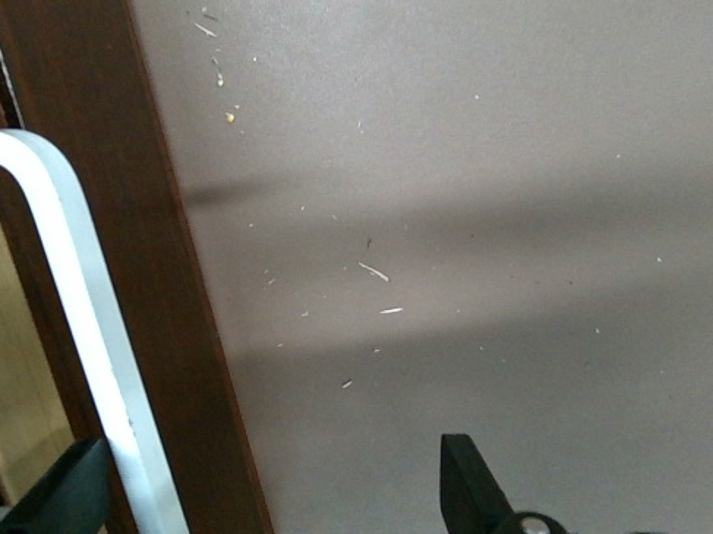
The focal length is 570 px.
Q: Tell me how far the end effector's fingertips are from the white loop handle at (87,338). I need it in mm.
A: roughly 66 mm
